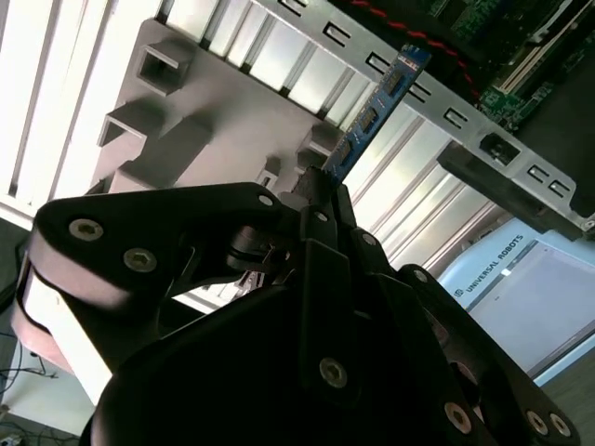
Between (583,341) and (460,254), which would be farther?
(583,341)

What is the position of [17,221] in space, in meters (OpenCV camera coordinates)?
(-0.324, 0.002, 0.423)

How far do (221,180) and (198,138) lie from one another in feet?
0.185

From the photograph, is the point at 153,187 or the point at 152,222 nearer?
the point at 152,222

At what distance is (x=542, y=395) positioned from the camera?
0.092 meters

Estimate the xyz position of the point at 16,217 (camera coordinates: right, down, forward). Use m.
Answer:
(-0.323, -0.003, 0.420)

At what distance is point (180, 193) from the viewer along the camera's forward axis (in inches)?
3.89

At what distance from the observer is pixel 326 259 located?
0.320ft

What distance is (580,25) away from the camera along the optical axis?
0.905ft

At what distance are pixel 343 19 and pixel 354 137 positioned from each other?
0.049m

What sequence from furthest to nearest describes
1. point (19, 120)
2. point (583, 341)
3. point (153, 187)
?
1. point (583, 341)
2. point (19, 120)
3. point (153, 187)

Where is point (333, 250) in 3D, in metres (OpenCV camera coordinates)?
(0.010, 0.008, 0.103)

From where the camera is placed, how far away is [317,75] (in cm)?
32.5

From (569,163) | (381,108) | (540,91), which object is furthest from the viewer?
(540,91)

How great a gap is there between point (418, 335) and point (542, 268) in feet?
1.228

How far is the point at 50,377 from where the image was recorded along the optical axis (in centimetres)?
171.9

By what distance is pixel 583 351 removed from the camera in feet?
1.483

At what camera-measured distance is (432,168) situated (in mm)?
363

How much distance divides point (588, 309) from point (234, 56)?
468 millimetres

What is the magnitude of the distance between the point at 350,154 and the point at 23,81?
13.75 inches

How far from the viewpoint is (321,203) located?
135 mm

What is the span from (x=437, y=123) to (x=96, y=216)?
0.488 feet

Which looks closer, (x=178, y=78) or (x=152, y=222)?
(x=152, y=222)
